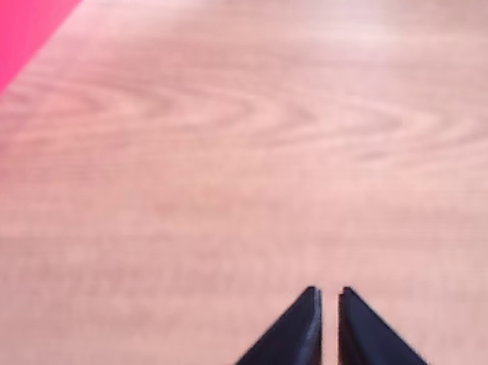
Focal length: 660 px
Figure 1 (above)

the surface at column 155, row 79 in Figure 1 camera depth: 32.2 centimeters
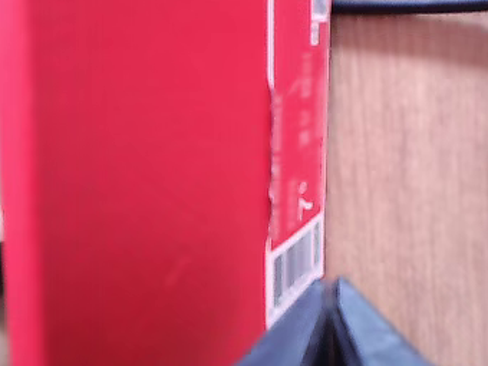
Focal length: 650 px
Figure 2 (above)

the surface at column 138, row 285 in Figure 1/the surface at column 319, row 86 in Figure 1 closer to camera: The surface at column 138, row 285 in Figure 1
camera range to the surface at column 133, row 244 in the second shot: 9.9 centimeters
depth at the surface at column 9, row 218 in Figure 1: 27.2 centimeters
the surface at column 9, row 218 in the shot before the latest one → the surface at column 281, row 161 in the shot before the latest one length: 11.0 centimeters
